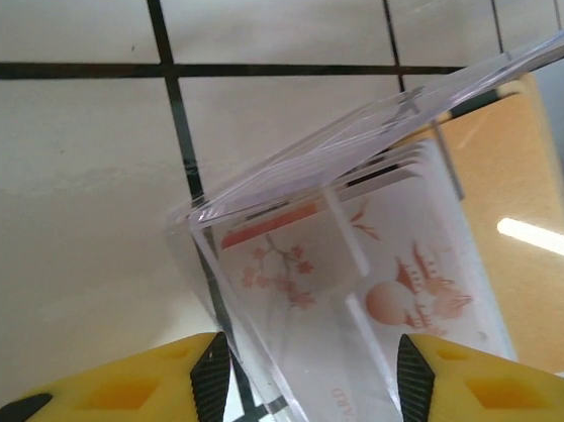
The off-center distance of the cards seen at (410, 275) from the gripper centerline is 0.9 inches right.
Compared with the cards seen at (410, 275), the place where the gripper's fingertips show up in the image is lower.
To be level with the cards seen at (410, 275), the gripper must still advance 0.4 inches.
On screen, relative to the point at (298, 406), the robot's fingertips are higher.
